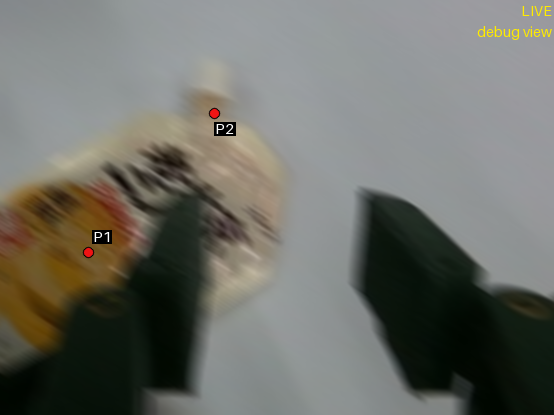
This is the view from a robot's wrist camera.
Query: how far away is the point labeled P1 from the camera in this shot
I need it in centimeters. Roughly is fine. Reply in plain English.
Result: It's about 17 centimeters away.
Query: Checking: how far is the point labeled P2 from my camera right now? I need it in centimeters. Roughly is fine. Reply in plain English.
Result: 20 centimeters or so.
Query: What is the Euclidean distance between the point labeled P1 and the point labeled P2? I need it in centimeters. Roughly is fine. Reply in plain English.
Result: It's about 8 centimeters.
